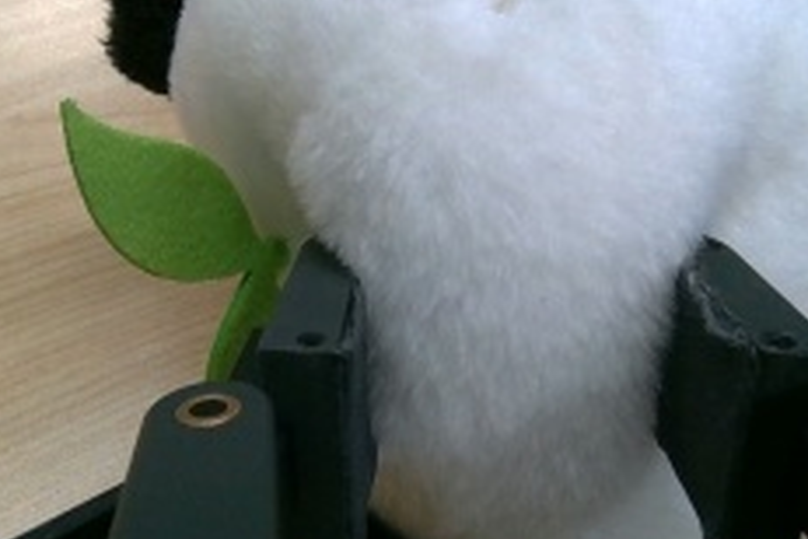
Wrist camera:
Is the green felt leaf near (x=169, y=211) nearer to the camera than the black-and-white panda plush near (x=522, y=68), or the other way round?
black-and-white panda plush
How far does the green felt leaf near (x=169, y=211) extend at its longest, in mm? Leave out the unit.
31
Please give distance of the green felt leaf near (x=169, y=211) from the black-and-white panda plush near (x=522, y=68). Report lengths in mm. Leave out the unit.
63
